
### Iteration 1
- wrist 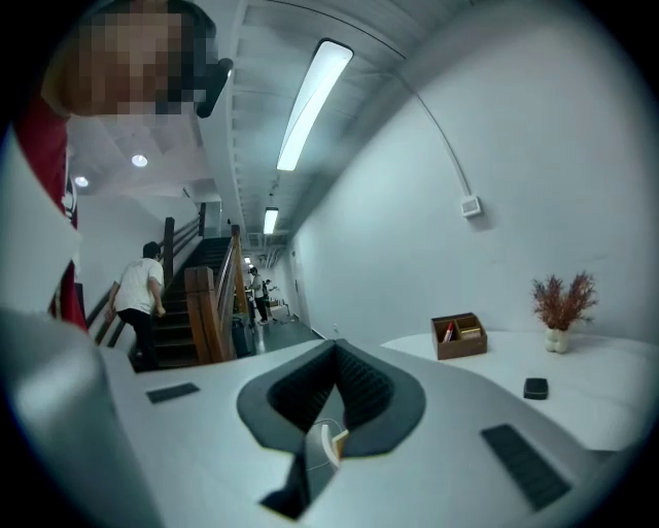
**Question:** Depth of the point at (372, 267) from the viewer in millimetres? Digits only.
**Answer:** 1314


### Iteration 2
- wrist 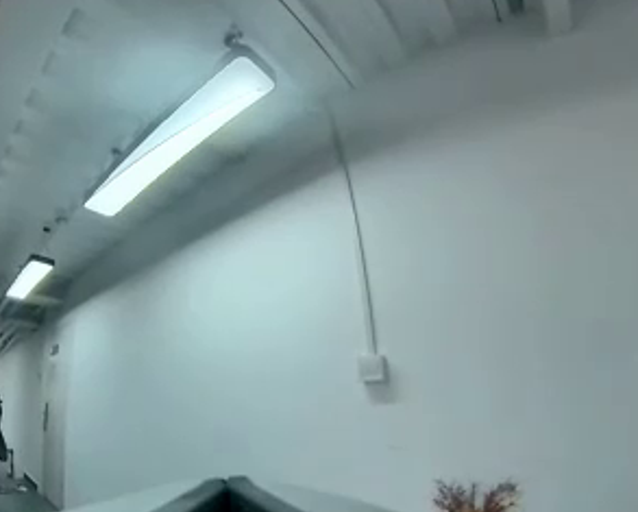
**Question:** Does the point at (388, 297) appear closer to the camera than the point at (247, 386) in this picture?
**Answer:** yes

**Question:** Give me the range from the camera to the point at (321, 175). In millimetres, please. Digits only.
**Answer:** 1572

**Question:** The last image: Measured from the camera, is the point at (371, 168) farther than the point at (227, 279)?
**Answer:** no

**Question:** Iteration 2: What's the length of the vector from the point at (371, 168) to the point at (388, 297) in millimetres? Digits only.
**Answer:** 560

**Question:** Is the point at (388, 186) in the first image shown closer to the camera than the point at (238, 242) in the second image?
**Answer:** yes

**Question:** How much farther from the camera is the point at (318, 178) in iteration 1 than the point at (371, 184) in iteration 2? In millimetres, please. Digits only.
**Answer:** 746

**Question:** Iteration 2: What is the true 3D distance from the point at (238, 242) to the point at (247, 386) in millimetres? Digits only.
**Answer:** 762

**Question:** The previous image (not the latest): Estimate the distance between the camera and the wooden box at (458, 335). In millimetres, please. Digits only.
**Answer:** 483

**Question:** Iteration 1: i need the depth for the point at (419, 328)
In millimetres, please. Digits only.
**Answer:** 913

